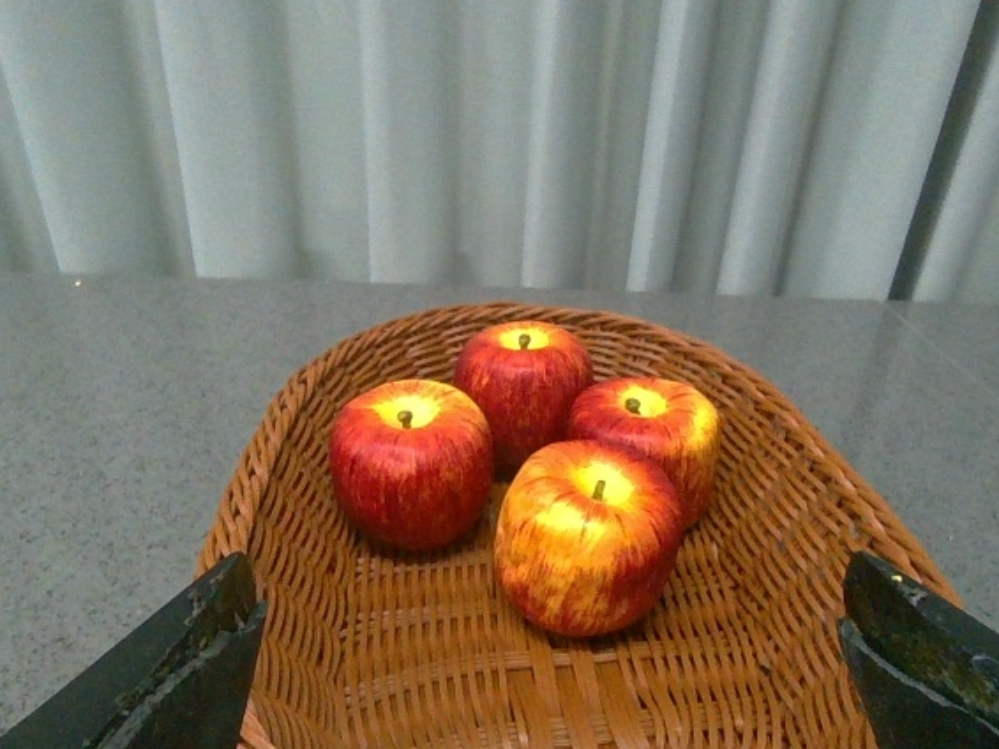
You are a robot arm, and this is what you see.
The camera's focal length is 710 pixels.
**To grasp the apples, what opening width is needed (cm)?**
The apples is roughly 6.6 cm across.

**Need depth of the apple basket from the camera. I need it in cm.**
Seen from the camera, the apple basket lies at a depth of 23.8 cm.

**How far away from the viewer does the apples sit (cm)?**
From the viewpoint of this photo, the apples is 24.2 cm away.

